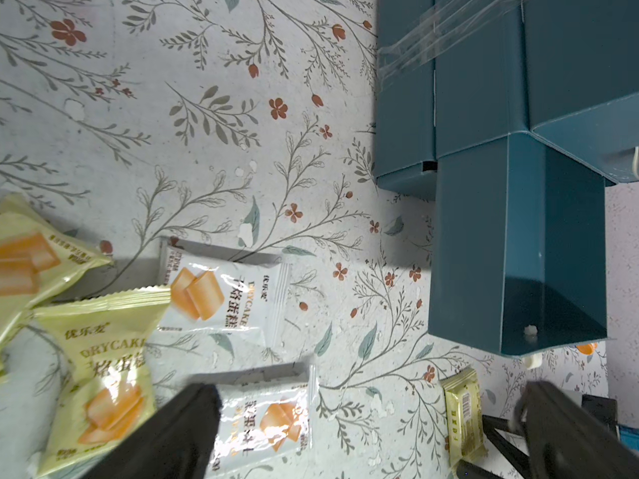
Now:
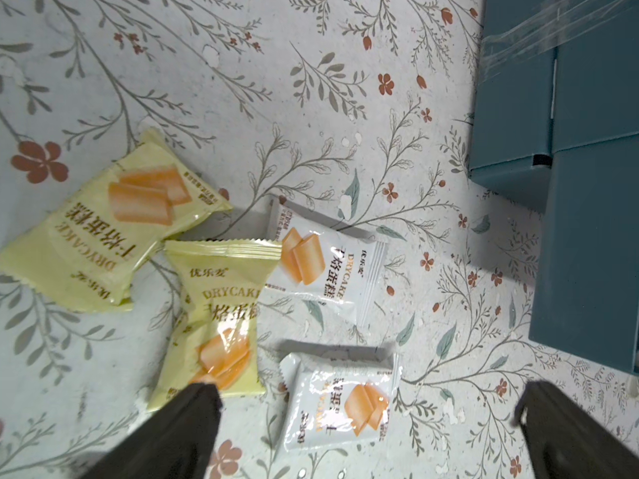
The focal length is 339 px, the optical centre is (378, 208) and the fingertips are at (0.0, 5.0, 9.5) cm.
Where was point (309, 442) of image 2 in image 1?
[225, 468]
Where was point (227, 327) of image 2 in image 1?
[114, 380]
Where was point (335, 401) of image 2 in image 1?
[250, 423]
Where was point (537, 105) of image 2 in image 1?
[423, 114]
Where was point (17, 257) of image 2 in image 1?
out of view
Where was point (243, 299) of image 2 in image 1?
[126, 351]
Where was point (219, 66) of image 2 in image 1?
[86, 118]
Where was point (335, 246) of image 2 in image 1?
[233, 277]
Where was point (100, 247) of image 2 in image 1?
out of view
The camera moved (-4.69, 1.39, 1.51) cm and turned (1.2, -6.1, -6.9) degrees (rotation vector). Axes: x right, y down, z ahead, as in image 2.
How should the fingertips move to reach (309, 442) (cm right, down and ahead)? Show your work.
In image 1: (225, 468)
Lens distortion: small
Corrected for the turn = (225, 468) rotated by (-1.2, 6.1, 6.9) degrees = (235, 450)
Shift in x = 235 - 309 = -74 px
Pixels from centre = 235 - 378 = -143 px
Depth = (focal length * move right - pixels from centre * move ahead) / shift = (339 * (-4.69) - (-143) * 1.51) / (-74) = (-1589.91 - (-215.93)) / (-74) = -1373.98 / (-74) = 18.6 cm
Right of the camera: about -3.7 cm
Down from the camera: about 12.1 cm
From the fingertips = (right, down, depth) - fingertips = (-3.7, 12.1, 18.6) - (0.0, 5.0, 9.5) = (-3.7, 7.1, 9.1) cm
Between the fingers? no
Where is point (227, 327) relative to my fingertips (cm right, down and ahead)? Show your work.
In image 1: (114, 380)
Lens distortion: small
Corrected for the turn = (114, 380) rotated by (-1.2, 6.1, 6.9) degrees = (148, 347)
Shift in x = 148 - 227 = -79 px
Pixels from centre = 148 - 378 = -230 px
Depth = (focal length * move right - pixels from centre * move ahead) / shift = (339 * (-4.69) - (-230) * 1.51) / (-79) = (-1589.91 - (-347.3)) / (-79) = -1242.61 / (-79) = 15.7 cm
Right of the camera: about -7.0 cm
Down from the camera: about 5.1 cm
From the fingertips = (right, down, depth) - fingertips = (-7.0, 5.1, 15.7) - (0.0, 5.0, 9.5) = (-7.0, 0.1, 6.2) cm
Between the fingers? no
